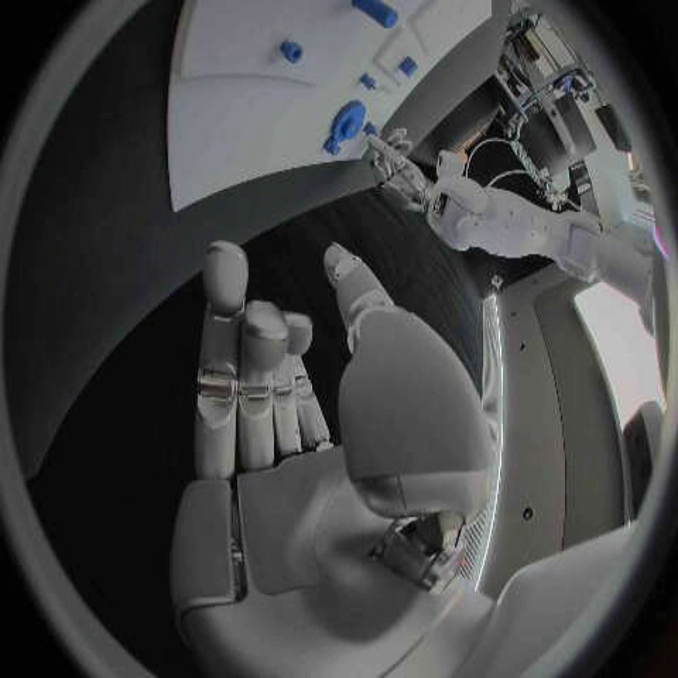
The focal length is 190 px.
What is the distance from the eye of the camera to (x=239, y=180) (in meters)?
0.18

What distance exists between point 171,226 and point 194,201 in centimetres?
3.8

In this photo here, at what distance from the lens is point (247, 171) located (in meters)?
0.18

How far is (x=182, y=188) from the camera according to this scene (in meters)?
0.12

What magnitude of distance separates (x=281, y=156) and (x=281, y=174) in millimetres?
43

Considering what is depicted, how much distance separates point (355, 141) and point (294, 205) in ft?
0.51

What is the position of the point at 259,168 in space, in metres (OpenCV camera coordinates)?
(-0.091, -0.165, 0.187)

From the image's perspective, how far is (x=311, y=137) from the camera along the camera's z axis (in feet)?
0.67

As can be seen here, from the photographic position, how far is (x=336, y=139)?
222 millimetres

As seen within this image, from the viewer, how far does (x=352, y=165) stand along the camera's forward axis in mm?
383

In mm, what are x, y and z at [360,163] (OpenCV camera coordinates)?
(67, -349, 395)

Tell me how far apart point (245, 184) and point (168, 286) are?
15.8 centimetres

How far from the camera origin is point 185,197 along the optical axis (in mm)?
133

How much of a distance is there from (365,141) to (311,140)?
6.58 inches

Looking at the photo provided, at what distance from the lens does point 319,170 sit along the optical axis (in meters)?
0.30

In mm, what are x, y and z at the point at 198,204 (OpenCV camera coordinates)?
(-152, -121, 162)

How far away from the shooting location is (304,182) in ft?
1.00
